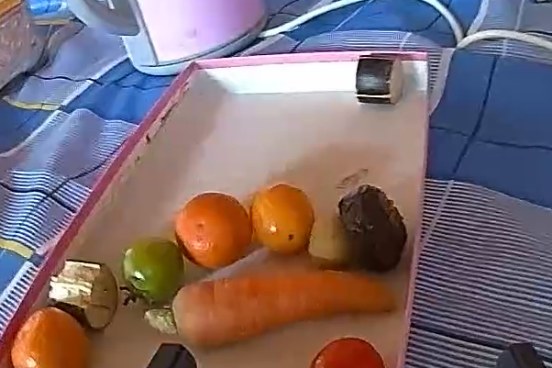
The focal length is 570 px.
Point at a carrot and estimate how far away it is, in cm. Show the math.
Location: (283, 305)
Edge pixels: (174, 321), (381, 279)
Span in pixels = sqrt((381 - 174)^2 + (321 - 279)^2) = 211 px
Physical span ≈ 9.6 cm
Depth = focal length * physical span / span in pixels = 570 * 9.6 / 211 = 25.9 cm
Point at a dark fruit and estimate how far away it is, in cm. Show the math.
Location: (374, 240)
Edge pixels: (363, 271), (378, 187)
Span in pixels = sqrt((378 - 363)^2 + (271 - 187)^2) = 85 px
Physical span ≈ 4.0 cm
Depth = focal length * physical span / span in pixels = 570 * 4.0 / 85 = 26.8 cm
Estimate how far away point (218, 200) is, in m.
0.283
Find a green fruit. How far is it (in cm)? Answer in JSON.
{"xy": [153, 264], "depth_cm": 26.4}
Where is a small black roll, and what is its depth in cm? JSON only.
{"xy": [380, 78], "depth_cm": 37.6}
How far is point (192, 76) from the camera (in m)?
0.427
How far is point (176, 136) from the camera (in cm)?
39.0
